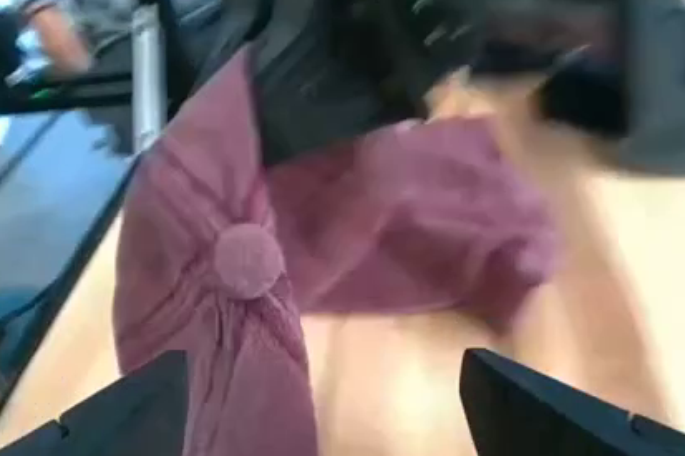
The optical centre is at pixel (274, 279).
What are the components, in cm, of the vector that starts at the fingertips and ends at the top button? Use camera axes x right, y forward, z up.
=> [-2.0, 3.2, 2.3]
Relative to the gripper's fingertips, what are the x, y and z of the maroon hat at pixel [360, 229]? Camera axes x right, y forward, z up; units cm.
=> [4.0, 24.9, 5.1]
